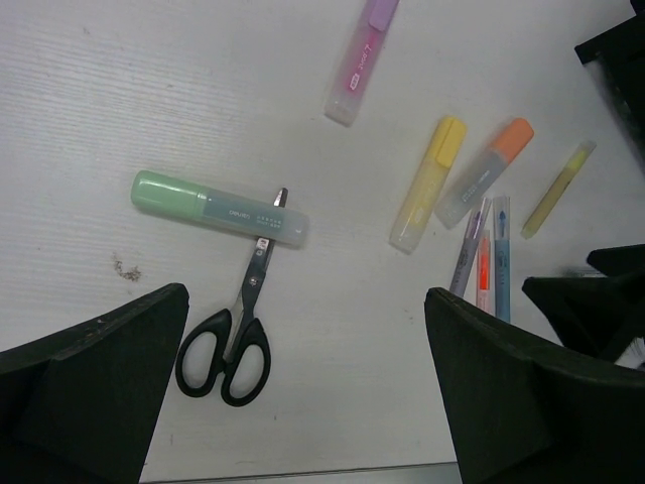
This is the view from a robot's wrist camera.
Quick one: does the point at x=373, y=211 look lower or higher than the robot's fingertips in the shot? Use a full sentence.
In the shot, the point at x=373, y=211 appears higher than the robot's fingertips.
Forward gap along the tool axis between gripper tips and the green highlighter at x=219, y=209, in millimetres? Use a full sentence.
The gripper's remaining advance to be level with the green highlighter at x=219, y=209 is 102 millimetres.
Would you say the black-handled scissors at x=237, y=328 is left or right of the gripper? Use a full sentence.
In the photo, the black-handled scissors at x=237, y=328 is found to the left of the gripper.
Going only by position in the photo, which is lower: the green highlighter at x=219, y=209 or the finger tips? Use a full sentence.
The finger tips are lower in the photo.
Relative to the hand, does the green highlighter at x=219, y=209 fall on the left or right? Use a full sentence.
Aligning the TCP with the green highlighter at x=219, y=209 requires a shift to the left.
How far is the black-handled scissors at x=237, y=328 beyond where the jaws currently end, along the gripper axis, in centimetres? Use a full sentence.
The axial distance from the jaws to the black-handled scissors at x=237, y=328 is 5.0 centimetres.
